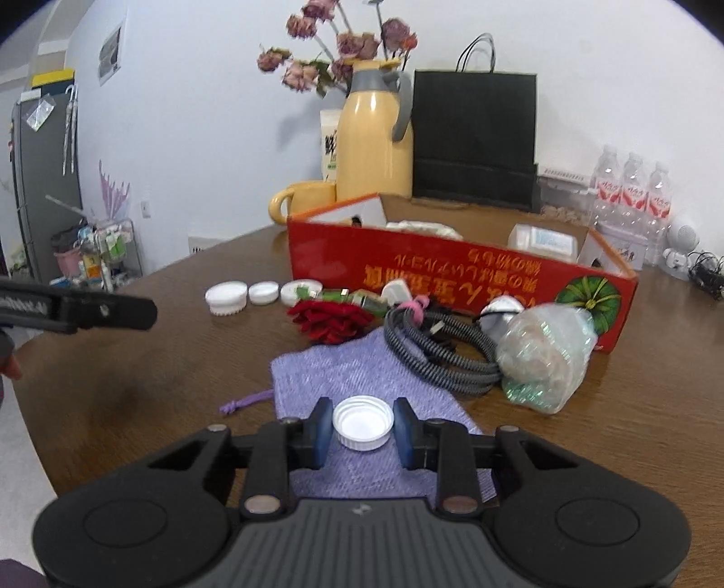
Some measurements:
> Tell me if the spot at pixel [354, 546] is nearer to the camera than 10 cm. Write 1 for yes and 0 for no.
1
> Give me the range from the camera to the spot at pixel [508, 533].
approx. 4.5 cm
> Of the spot at pixel [544, 393] and the spot at pixel [598, 288], which sits deeper in the scene?
the spot at pixel [598, 288]
> Could you estimate how far the spot at pixel [396, 152] is from the camera?
approx. 51.3 cm
> What is the direct line distance between the spot at pixel [508, 533] and the spot at pixel [396, 152]?
approx. 57.3 cm
